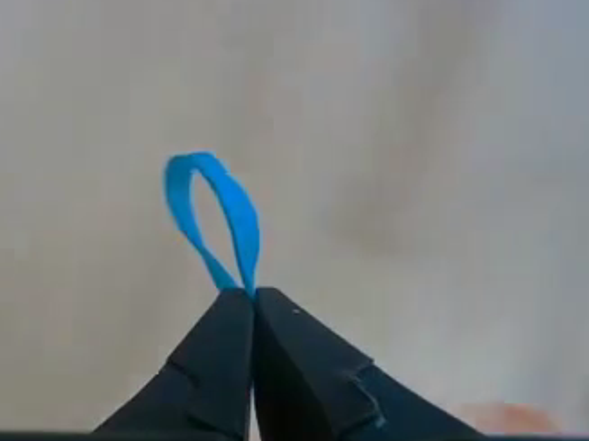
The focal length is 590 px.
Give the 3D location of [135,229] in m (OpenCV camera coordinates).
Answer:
(-0.061, 0.003, 0.217)

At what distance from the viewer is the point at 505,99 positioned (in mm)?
320

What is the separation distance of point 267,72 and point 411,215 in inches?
3.71

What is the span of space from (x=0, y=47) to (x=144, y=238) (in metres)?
0.089

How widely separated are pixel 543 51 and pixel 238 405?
1.067 feet

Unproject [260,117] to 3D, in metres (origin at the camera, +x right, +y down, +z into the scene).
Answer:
(-0.015, -0.044, 0.249)

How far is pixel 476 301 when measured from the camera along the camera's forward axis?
29.8cm

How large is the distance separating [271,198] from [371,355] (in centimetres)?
8.3

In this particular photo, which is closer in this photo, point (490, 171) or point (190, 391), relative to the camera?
point (190, 391)

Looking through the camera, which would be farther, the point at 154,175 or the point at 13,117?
the point at 154,175

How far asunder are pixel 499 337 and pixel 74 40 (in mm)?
239

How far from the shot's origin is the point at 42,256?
19.9 cm

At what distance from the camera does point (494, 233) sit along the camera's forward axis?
308 mm

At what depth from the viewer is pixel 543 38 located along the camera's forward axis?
1.110 feet

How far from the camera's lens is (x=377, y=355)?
267mm

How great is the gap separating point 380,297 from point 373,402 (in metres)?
0.206

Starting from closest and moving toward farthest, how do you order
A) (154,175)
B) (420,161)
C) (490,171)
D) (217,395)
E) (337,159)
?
(217,395) → (154,175) → (337,159) → (420,161) → (490,171)

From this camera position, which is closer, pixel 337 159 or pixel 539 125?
pixel 337 159

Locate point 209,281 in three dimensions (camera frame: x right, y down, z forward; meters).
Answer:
(-0.034, 0.024, 0.231)

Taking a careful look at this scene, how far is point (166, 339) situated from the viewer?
220 millimetres

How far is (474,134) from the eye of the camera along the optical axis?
0.308m

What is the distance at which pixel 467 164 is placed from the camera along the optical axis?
30.3 cm

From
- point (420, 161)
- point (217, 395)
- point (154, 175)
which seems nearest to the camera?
point (217, 395)
